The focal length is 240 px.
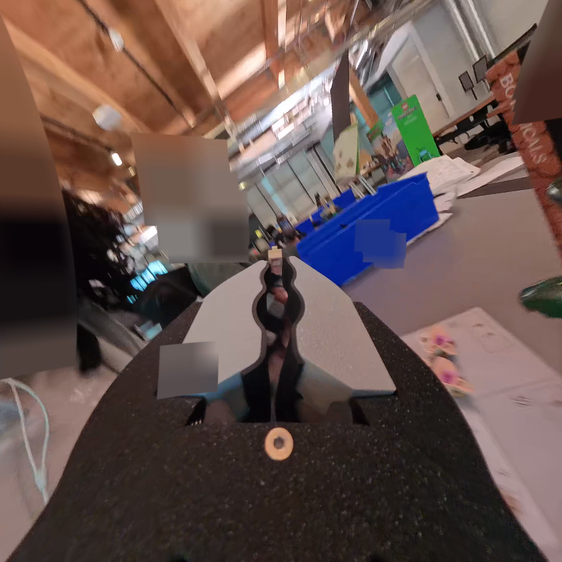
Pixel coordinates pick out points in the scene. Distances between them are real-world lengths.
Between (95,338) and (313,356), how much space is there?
0.824ft

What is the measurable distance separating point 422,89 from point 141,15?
201.04 inches

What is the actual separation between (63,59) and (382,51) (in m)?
5.58

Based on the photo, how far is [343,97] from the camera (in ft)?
3.25

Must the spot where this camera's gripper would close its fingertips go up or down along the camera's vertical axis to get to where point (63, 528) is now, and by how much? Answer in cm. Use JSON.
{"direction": "down", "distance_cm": 5.4}

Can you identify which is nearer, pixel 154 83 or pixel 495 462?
pixel 495 462

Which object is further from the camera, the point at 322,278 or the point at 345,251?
the point at 345,251

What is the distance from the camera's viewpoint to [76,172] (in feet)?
12.18

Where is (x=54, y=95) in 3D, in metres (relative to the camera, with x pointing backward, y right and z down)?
(-2.626, -2.528, -2.069)

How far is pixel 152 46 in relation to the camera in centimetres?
277.5

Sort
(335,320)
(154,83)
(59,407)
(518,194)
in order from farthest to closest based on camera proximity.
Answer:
1. (154,83)
2. (518,194)
3. (59,407)
4. (335,320)

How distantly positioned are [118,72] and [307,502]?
167.51 inches

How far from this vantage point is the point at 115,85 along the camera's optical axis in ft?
9.73

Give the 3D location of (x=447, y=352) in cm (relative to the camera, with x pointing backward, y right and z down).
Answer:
(-21.0, 14.8, 6.3)

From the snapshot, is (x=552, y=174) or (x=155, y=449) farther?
(x=552, y=174)

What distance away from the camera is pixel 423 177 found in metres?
0.48

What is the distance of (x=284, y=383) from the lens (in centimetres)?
27.0

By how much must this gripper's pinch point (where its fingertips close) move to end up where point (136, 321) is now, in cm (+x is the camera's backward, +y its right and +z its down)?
(-9.4, -14.4, 5.1)

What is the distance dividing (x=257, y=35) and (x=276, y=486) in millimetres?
5107

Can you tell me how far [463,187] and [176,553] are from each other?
0.71 meters

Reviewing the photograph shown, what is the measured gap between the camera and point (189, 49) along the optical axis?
8.735 ft

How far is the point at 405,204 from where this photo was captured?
18.37 inches

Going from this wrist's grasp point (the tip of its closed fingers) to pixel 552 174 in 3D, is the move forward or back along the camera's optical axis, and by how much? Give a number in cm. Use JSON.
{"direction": "forward", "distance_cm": 2.4}

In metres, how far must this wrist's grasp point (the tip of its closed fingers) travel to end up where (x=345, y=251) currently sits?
0.37

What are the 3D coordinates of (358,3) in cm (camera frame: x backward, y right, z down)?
(-390.2, 128.1, -460.0)

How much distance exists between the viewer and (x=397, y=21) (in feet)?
12.78

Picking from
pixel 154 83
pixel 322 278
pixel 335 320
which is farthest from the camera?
pixel 154 83
